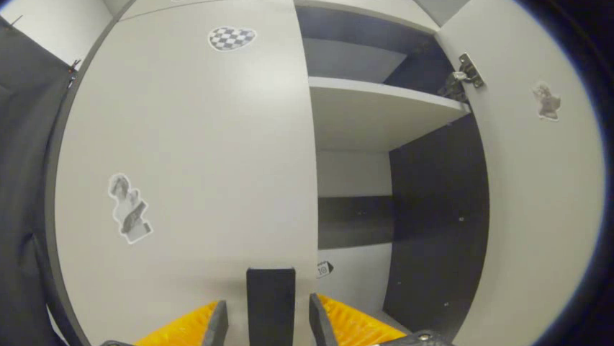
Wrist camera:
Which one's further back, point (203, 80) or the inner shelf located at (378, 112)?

The inner shelf located at (378, 112).

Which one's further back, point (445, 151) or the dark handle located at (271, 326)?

Point (445, 151).

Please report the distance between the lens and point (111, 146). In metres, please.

0.144 m.

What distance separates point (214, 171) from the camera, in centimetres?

16.1 cm.

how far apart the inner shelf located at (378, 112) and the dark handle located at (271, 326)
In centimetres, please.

28.8 cm.

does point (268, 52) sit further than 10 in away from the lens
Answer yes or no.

No.

